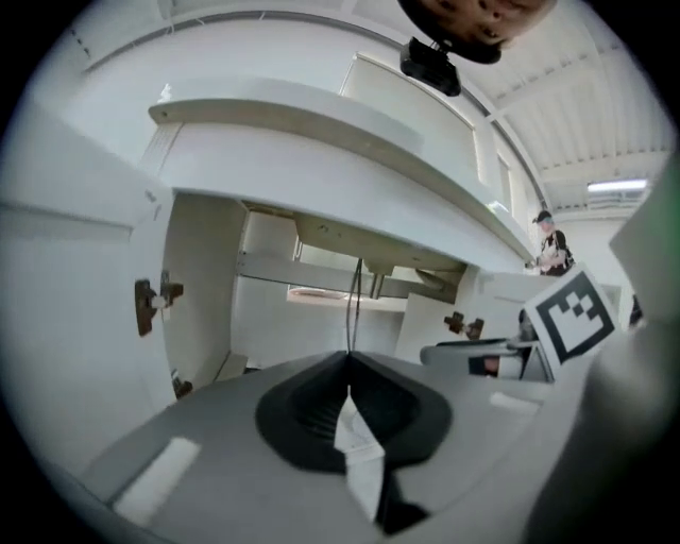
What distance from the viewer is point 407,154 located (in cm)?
16.1

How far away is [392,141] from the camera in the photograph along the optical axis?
151 millimetres

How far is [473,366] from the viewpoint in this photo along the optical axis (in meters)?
0.11

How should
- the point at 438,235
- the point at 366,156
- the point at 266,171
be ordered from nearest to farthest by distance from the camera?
the point at 266,171 < the point at 366,156 < the point at 438,235

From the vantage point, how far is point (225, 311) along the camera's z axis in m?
0.43

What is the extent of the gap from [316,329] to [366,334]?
237mm

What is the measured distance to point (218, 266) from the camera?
345 millimetres

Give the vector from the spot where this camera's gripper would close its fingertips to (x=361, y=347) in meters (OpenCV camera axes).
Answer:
(0.080, 0.312, 0.611)

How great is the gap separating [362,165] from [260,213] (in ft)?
1.62

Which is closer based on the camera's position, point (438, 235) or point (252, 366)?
point (438, 235)

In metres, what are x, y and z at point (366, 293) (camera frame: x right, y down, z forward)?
(0.093, 0.091, 0.653)

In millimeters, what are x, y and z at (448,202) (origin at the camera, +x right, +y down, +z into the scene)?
(169, -111, 218)

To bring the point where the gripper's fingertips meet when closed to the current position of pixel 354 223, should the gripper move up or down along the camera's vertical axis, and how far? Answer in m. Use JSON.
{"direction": "up", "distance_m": 0.111}

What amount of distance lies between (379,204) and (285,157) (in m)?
0.12

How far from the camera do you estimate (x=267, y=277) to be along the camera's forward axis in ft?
1.77

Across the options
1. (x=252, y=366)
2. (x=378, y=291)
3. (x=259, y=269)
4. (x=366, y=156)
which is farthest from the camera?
(x=252, y=366)

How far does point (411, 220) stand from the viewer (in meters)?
0.20

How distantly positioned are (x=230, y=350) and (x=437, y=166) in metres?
0.76

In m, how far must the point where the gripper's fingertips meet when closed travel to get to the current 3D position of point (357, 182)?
0.17

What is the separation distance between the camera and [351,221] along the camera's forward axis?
0.595 feet

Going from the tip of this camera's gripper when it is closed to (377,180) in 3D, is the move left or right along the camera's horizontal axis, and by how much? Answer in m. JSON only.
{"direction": "right", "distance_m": 0.034}

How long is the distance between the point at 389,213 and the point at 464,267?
0.30m

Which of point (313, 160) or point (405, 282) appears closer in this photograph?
point (313, 160)

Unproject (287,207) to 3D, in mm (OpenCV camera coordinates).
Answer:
(-60, -69, 160)

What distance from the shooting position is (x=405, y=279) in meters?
0.73

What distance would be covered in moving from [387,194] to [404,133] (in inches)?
3.31

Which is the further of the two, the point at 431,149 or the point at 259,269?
the point at 259,269
